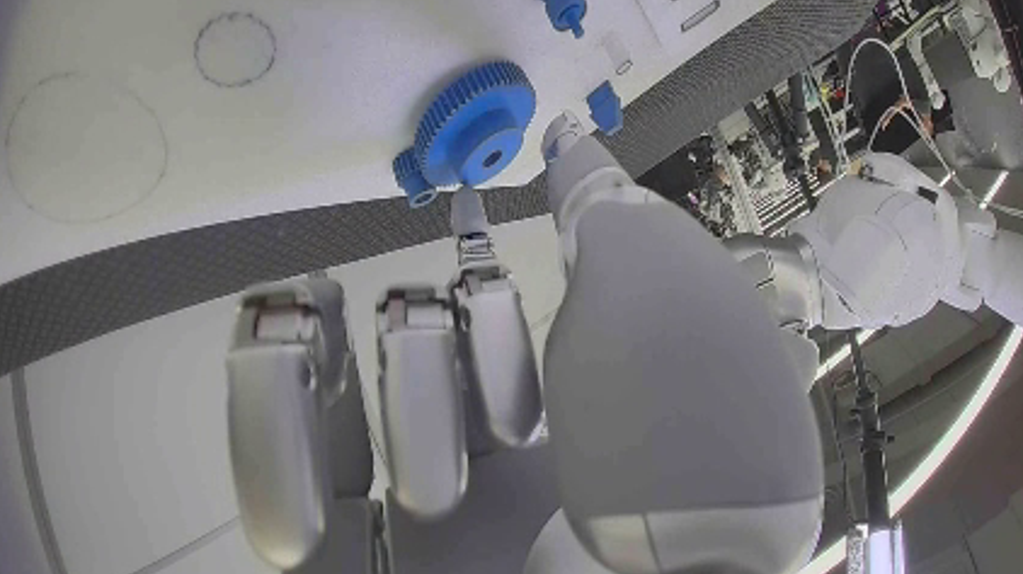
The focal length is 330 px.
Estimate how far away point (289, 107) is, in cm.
8.4
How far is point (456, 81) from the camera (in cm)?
12.5
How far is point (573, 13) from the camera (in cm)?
9.9
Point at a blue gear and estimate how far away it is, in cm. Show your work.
Position in the image: (478, 129)
Edge pixels: (427, 176), (524, 78)
Size in pixels = sqrt((524 - 427)**2 + (176 - 78)**2) = 138 px
Actual size ~ 5.6 cm
Depth = focal length * actual size / size in pixels = 330 * 5.6 / 138 = 13.4 cm
